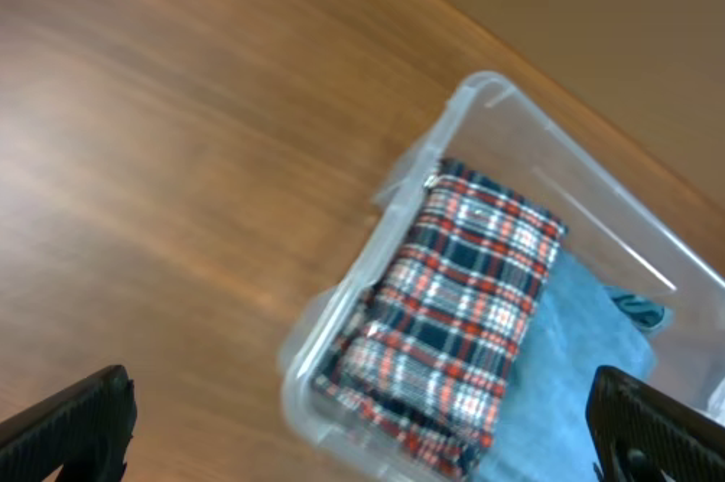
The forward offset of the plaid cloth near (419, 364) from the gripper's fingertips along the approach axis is 20 centimeters.
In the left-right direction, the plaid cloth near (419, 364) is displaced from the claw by 4 centimeters to the right.
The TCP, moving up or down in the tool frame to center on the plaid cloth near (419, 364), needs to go 18 centimeters down.
